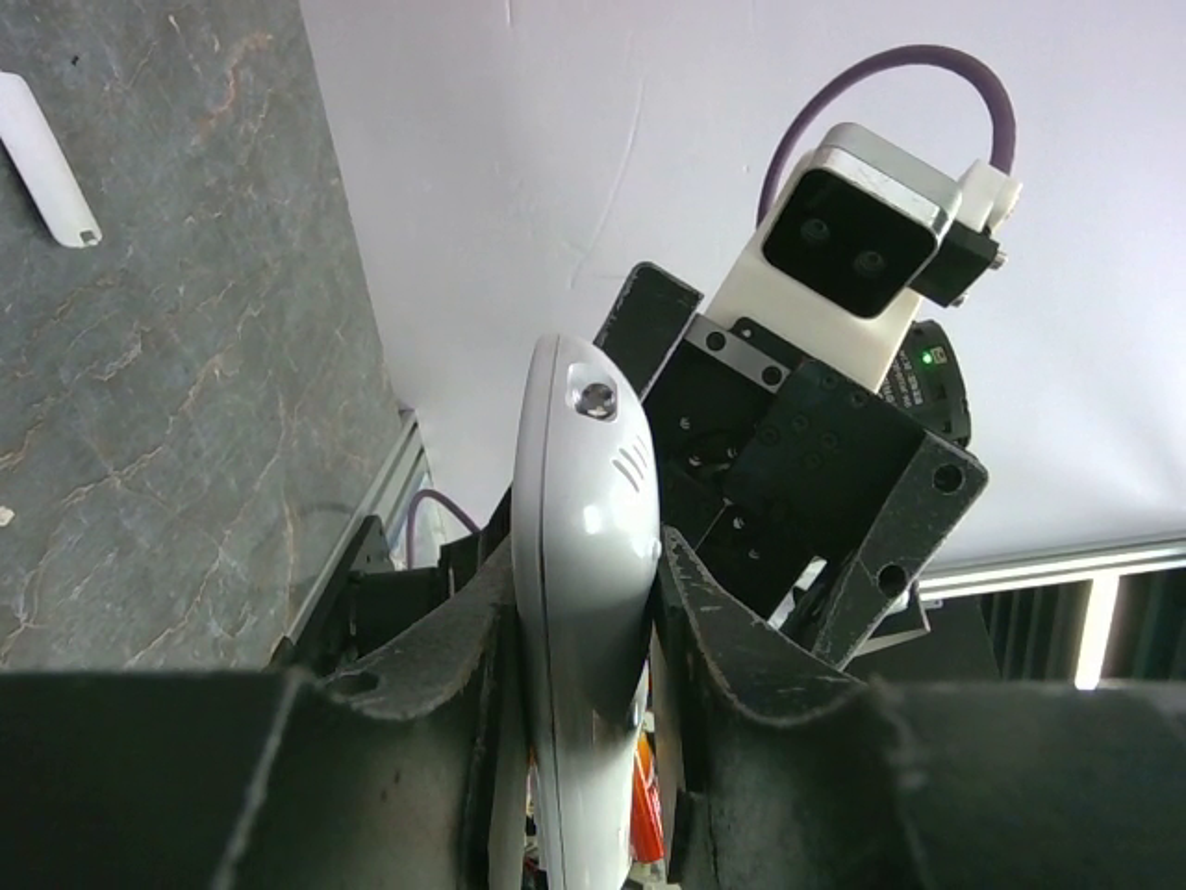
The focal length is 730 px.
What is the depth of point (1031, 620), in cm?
271.9
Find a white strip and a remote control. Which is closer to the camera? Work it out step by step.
White strip: pixel (47, 158), depth: about 26.9 cm
Remote control: pixel (584, 483), depth: about 9.8 cm
Depths: 9.8 < 26.9
Answer: remote control
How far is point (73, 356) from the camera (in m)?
0.275
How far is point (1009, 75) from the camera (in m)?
0.652
